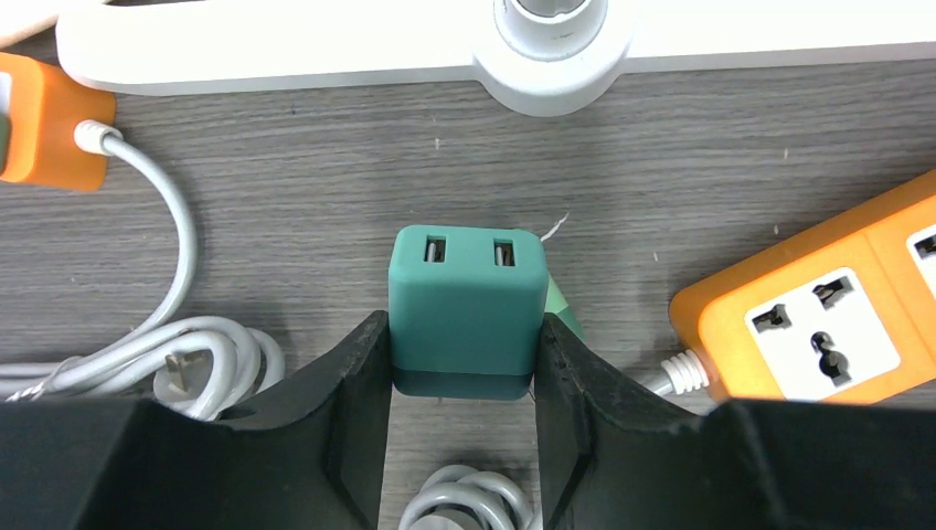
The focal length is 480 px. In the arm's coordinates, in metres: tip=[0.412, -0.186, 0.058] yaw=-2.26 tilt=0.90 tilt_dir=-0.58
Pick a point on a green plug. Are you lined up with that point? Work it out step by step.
Green plug: pixel (466, 289)
Spot straight below the gripper: (459, 325)
Offset right in the image ≈ 0.006 m
Offset up in the image ≈ 0.011 m
Image right, in the arm's axes = (cos(yaw), sin(yaw)) = (cos(-2.26), sin(-2.26)) = (-0.636, -0.772)
Image up, in the arm's axes = (-sin(yaw), cos(yaw)) = (0.772, -0.636)
Move = offset right * image right + offset up * image up = 0.006 * (-0.636, -0.772) + 0.011 * (0.772, -0.636) = (0.005, -0.012) m
Goal = tip + move = (0.412, -0.186) + (0.005, -0.012) = (0.417, -0.198) m
Length of the move = sqrt(0.005^2 + (-0.012)^2) = 0.013 m
Lined up (within 0.02 m)? 0.013 < 0.02, so yes
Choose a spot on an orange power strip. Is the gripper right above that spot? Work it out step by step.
Orange power strip: pixel (818, 320)
Spot straight below the gripper: (459, 325)
Offset right in the image ≈ 0.107 m
Offset up in the image ≈ 0.002 m
Image right, in the arm's axes = (cos(yaw), sin(yaw)) = (cos(-2.26), sin(-2.26)) = (-0.636, -0.772)
Image up, in the arm's axes = (-sin(yaw), cos(yaw)) = (0.772, -0.636)
Move = offset right * image right + offset up * image up = 0.107 * (-0.636, -0.772) + 0.002 * (0.772, -0.636) = (-0.067, -0.084) m
Goal = tip + move = (0.412, -0.186) + (-0.067, -0.084) = (0.345, -0.270) m
Length of the move = sqrt((-0.067)^2 + (-0.084)^2) = 0.107 m
Lined up (within 0.02 m)? 0.107 >= 0.02, so no
